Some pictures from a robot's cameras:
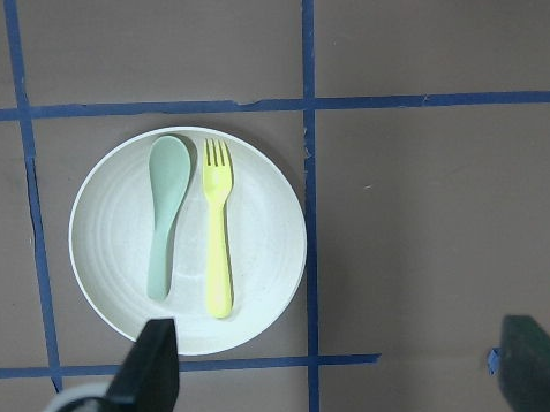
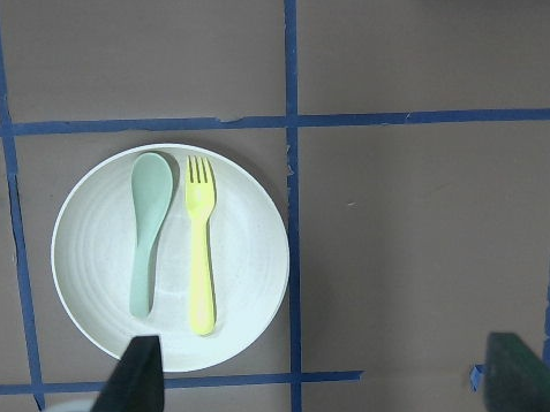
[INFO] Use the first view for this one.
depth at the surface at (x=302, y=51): 446 millimetres.
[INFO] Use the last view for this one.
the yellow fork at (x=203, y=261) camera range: 469 millimetres.
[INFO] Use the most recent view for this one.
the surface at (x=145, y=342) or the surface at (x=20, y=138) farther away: The surface at (x=20, y=138).
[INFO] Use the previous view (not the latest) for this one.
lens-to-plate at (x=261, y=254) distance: 482 millimetres.
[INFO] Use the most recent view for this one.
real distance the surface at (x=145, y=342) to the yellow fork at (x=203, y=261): 334 millimetres.
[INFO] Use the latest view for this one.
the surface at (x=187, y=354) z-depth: 481 millimetres.
